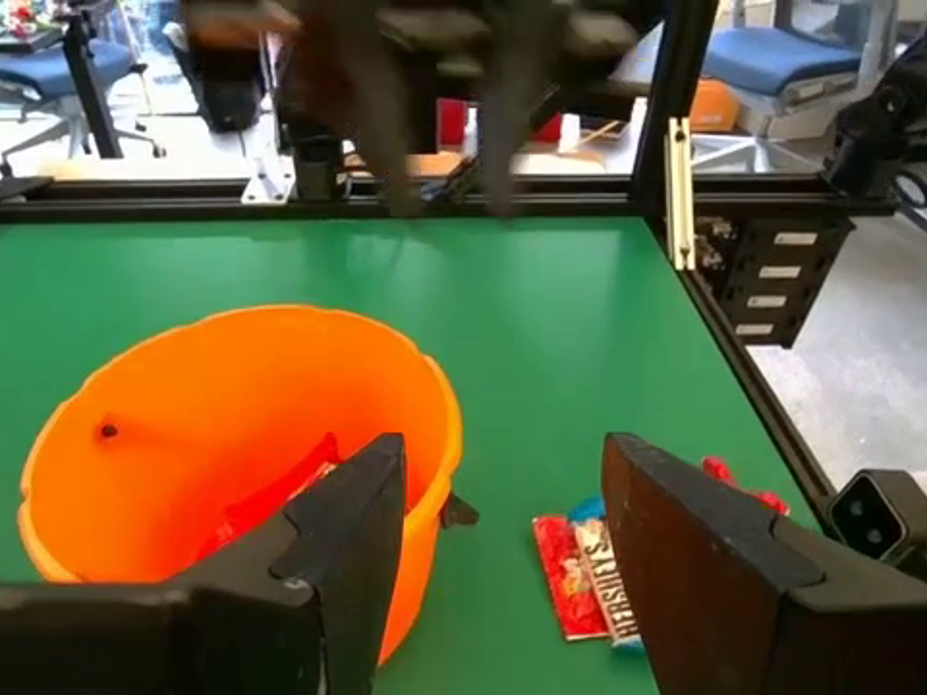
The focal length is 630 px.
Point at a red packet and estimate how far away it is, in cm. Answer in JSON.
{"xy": [582, 620], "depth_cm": 33.6}
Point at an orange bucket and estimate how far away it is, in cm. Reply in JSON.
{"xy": [221, 398], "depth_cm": 33.7}
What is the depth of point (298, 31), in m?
0.209
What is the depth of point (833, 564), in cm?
6.1
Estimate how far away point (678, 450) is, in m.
0.432
